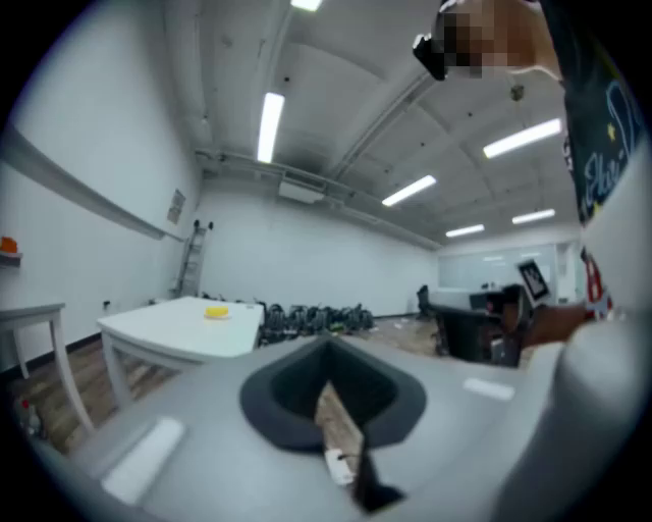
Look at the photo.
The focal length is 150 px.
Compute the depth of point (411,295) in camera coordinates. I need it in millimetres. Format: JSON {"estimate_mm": 5235}
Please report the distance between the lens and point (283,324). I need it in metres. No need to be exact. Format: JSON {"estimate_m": 2.68}
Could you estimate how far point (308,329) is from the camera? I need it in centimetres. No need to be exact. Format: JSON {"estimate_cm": 291}
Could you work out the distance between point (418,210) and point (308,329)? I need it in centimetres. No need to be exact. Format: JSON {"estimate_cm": 488}
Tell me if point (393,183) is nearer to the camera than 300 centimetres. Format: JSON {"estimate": false}
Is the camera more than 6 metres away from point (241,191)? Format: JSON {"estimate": false}
